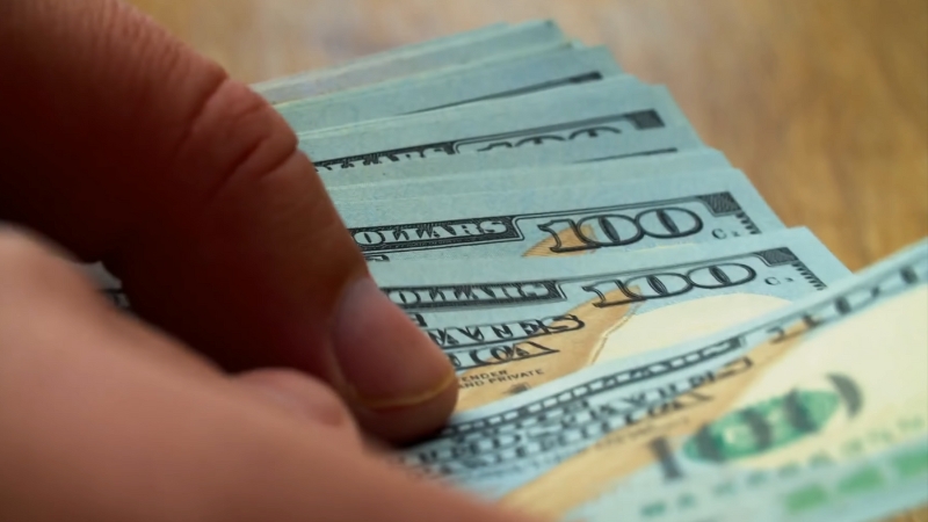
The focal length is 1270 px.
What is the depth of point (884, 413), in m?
0.113
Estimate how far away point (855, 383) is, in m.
0.116
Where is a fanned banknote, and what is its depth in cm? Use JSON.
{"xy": [597, 303], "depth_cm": 16.7}
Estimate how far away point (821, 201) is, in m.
0.210
